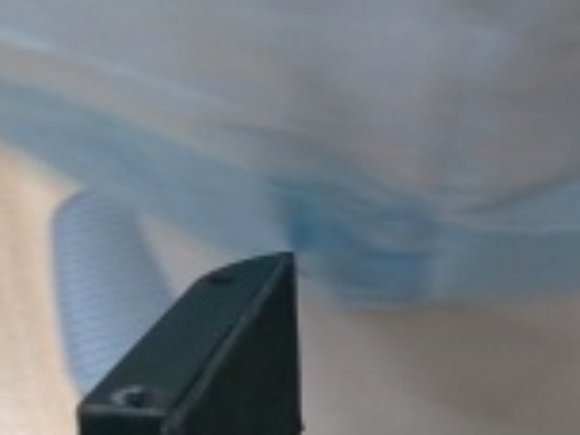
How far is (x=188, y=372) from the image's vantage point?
75 mm

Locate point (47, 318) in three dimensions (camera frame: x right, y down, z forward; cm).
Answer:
(-6.4, 2.8, 24.5)

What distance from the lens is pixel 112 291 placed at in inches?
9.68

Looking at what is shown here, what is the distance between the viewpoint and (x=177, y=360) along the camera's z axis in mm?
78

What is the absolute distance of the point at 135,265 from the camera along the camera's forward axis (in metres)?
0.251

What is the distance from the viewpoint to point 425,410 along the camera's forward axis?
16.7 cm

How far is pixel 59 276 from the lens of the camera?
0.253m

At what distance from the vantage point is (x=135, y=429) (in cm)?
6.9

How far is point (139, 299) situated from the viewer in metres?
0.243

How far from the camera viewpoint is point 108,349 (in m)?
0.232
